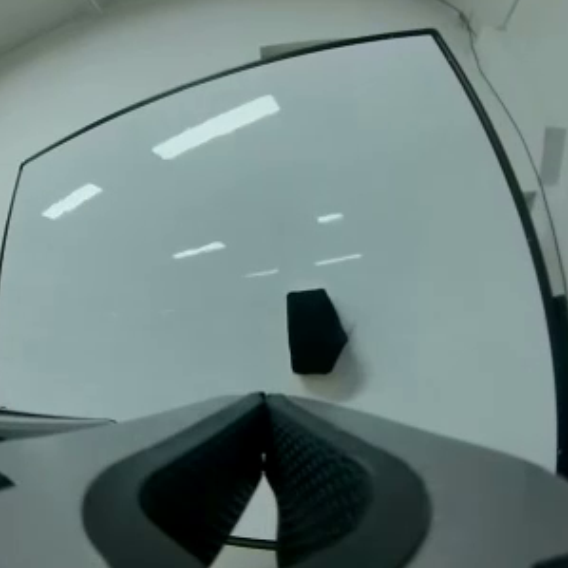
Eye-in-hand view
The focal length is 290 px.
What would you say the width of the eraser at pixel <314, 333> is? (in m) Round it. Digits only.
0.07
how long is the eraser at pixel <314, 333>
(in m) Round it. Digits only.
0.11
